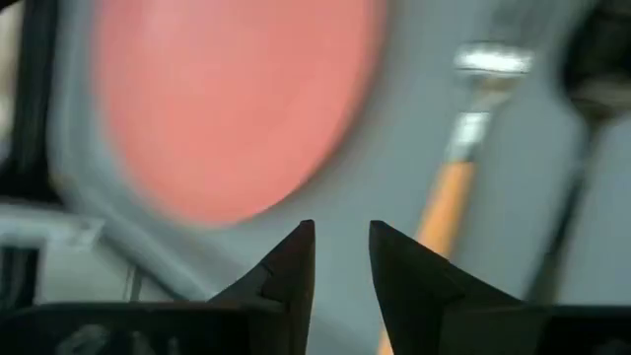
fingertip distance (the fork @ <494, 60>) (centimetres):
9.9
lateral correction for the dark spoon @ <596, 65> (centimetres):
9.3 right
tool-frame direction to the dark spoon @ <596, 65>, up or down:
up
